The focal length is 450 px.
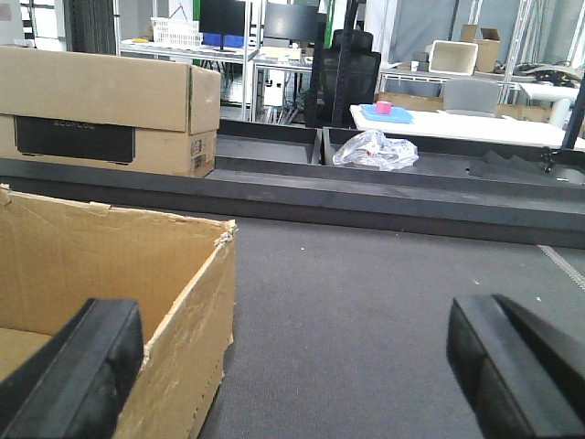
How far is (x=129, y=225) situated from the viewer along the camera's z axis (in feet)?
1.589

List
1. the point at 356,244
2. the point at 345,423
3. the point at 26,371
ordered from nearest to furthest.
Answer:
1. the point at 26,371
2. the point at 345,423
3. the point at 356,244

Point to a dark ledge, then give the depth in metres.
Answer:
[274,169], 1.174 metres

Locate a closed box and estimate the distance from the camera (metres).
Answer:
[101, 109], 0.892 metres

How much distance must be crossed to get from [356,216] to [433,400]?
45.5cm

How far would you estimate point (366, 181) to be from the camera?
1179 mm

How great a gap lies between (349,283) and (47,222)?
1.466ft

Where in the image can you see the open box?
(109, 264)

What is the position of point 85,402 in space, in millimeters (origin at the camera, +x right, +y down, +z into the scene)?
(-34, 33, 75)

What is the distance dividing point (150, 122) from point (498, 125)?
2.017 m

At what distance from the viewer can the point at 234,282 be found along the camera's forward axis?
1.574 ft

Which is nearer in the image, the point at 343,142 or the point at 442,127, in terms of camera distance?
the point at 343,142

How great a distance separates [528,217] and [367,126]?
1.272 m

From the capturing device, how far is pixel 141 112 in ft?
2.931

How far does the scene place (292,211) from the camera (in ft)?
3.057

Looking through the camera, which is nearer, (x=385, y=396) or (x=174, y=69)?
(x=385, y=396)

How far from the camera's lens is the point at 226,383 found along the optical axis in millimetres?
519

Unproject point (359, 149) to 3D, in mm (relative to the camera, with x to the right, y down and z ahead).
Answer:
(248, -206, 1662)

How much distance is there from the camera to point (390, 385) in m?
0.538

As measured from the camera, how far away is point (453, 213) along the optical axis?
911 millimetres
